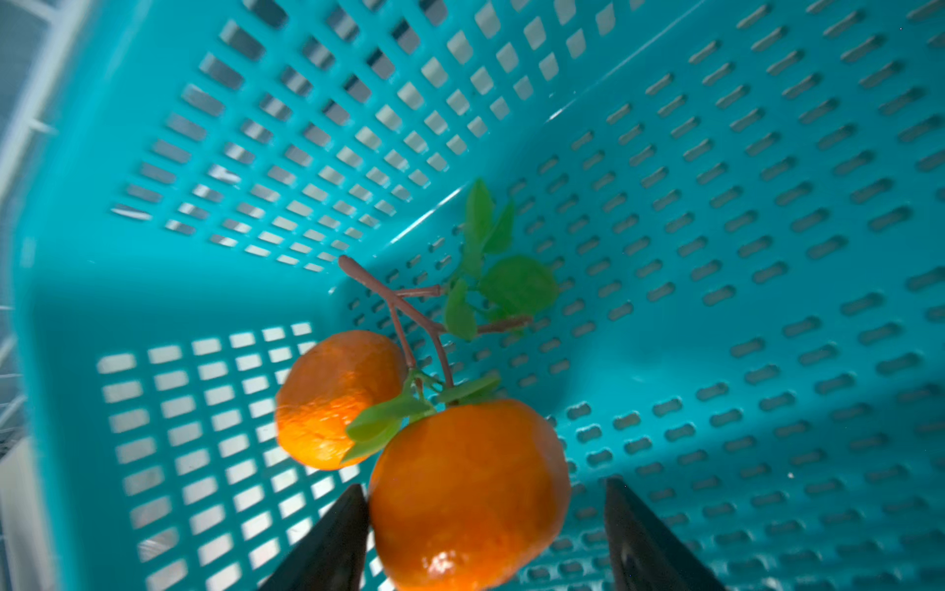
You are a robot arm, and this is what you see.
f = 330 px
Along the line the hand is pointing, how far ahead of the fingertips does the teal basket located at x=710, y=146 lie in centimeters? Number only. 6.6
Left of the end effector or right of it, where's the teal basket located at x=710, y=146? right
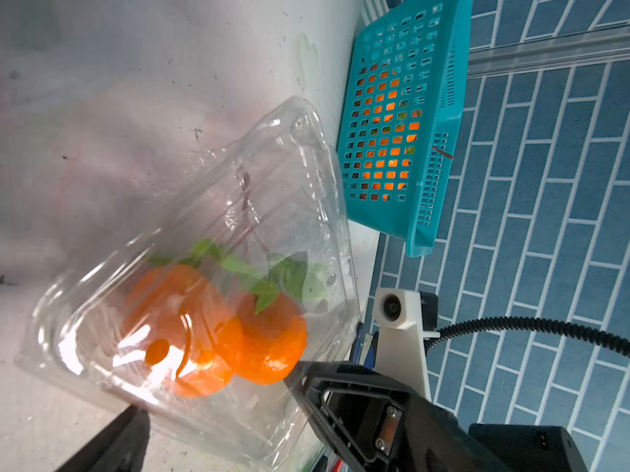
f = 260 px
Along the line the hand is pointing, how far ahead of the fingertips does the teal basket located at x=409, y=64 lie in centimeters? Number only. 24.2
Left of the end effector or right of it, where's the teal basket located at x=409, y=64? right
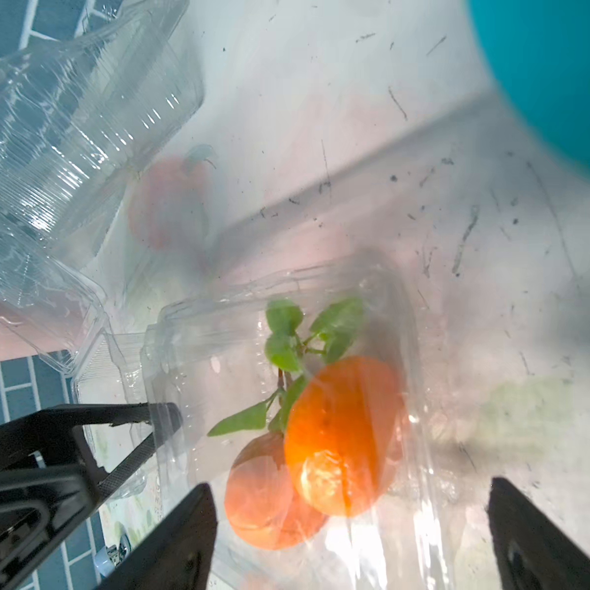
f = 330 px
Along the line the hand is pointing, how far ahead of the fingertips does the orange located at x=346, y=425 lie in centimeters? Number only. 3.8
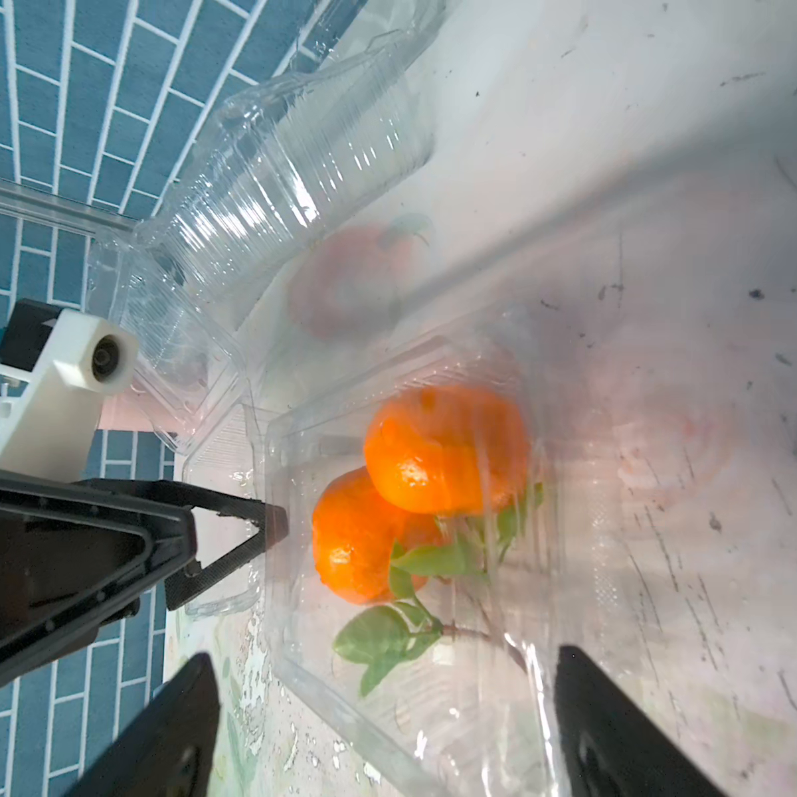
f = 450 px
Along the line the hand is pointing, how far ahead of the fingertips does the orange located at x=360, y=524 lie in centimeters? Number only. 7.9
